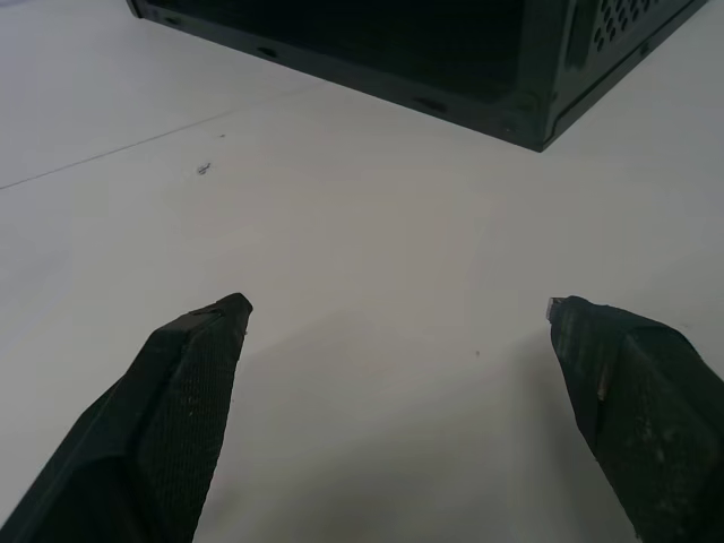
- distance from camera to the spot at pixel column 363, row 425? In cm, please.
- Approx. 10.9 cm.
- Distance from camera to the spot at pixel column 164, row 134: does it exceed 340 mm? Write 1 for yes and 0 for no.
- 0
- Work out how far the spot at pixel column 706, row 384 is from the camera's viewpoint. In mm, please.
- Approx. 61 mm.
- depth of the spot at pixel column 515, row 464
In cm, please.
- Approx. 9.6 cm.
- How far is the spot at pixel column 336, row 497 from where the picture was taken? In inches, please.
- Approx. 3.7 in.
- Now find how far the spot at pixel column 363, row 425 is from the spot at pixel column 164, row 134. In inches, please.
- Approx. 7.7 in.
